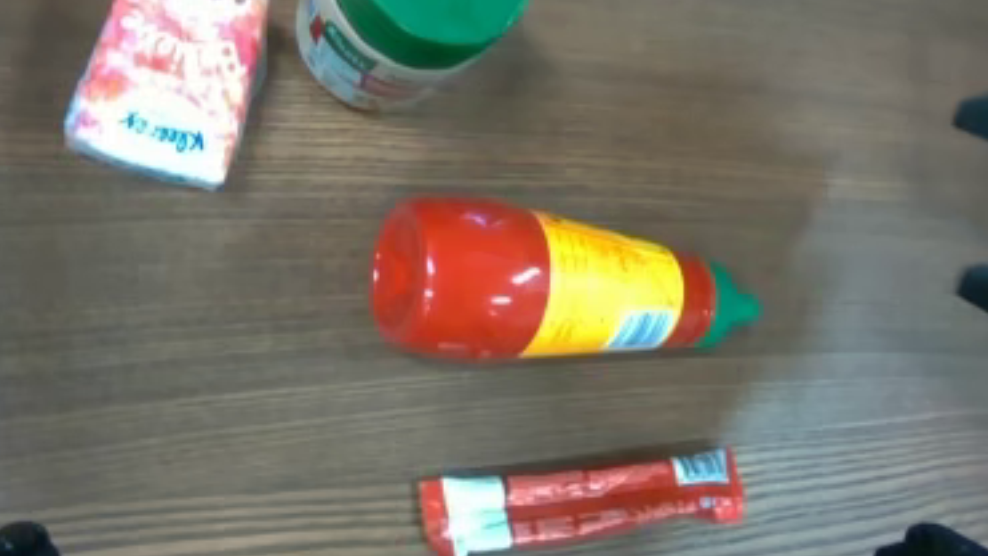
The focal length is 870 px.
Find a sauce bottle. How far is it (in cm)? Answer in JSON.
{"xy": [508, 284], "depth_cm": 30.8}
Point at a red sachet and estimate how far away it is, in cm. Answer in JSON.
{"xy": [489, 514], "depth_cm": 34.9}
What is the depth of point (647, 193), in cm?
41.0
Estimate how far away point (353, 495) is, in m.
0.337
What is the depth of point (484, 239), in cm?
30.7
